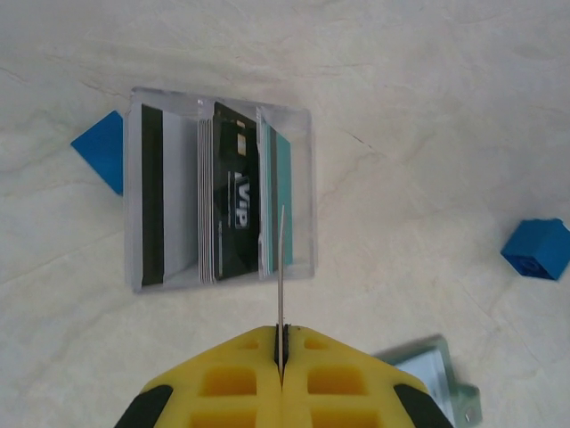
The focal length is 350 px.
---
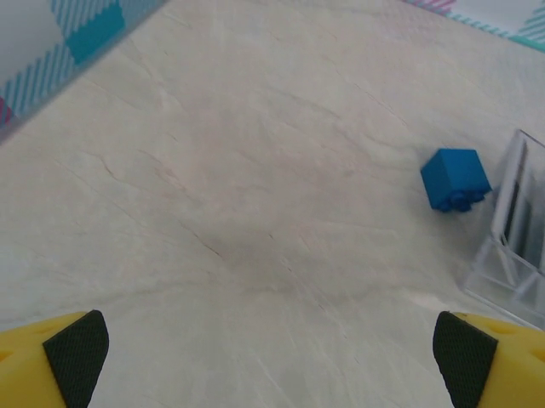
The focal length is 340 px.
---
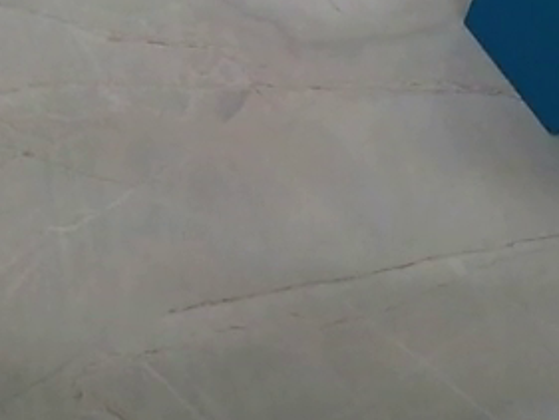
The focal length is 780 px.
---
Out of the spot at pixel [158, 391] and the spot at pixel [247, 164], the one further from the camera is the spot at pixel [247, 164].
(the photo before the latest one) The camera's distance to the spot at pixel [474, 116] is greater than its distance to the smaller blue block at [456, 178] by 7.9 cm.
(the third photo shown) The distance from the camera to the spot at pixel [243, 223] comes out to 16.1 cm.
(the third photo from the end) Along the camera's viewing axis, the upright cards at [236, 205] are 19.3 cm out.
